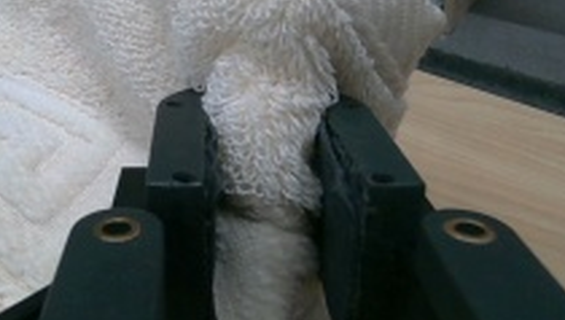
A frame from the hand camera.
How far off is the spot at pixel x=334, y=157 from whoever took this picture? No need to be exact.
~9 cm.
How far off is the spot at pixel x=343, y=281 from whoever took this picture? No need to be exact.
~8 cm.
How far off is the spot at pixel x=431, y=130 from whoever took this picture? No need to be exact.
~47 cm.
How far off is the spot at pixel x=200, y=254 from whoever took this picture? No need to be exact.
~8 cm.
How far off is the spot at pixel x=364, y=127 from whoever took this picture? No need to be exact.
~9 cm.
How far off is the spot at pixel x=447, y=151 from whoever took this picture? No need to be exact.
~45 cm.
